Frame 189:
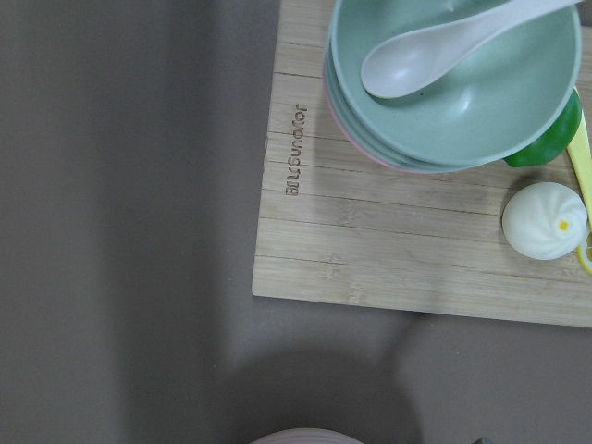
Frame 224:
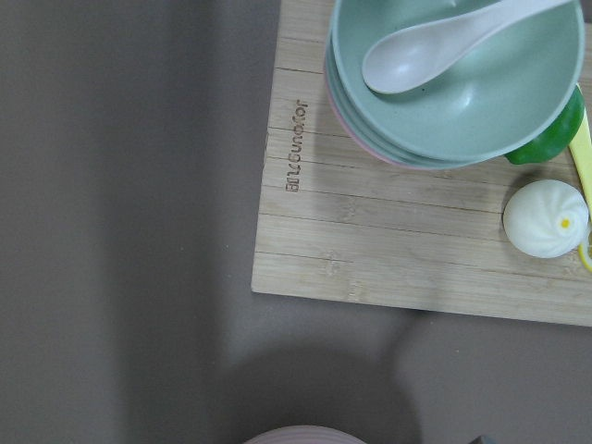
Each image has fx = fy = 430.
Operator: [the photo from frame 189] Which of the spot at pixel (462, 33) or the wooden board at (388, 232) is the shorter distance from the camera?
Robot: The spot at pixel (462, 33)
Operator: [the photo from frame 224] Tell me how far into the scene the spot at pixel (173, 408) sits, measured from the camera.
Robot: ~36.7 centimetres
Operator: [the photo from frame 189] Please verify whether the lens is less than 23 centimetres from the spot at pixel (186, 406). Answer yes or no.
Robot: No
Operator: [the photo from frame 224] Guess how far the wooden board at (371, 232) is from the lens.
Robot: ~34.0 centimetres
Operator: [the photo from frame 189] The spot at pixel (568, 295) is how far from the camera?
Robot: ~35.2 centimetres
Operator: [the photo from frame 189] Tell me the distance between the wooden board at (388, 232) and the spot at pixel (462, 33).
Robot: ~15.3 centimetres
